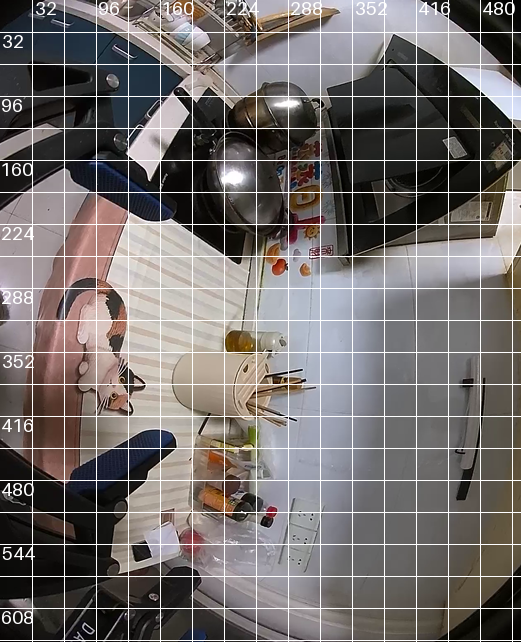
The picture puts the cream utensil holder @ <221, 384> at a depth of 49 cm.
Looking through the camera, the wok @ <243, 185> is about 62 cm away.
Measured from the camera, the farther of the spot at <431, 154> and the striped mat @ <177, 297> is the striped mat @ <177, 297>.
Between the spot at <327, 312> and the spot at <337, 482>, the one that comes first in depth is the spot at <337, 482>.
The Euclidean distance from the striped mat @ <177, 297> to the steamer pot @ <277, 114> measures 68 cm.
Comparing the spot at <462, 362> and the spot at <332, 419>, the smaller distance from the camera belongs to the spot at <462, 362>.
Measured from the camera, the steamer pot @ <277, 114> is 64 cm away.
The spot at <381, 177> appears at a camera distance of 43 cm.
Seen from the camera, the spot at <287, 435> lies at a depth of 65 cm.
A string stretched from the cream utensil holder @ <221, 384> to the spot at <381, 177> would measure 55 cm.
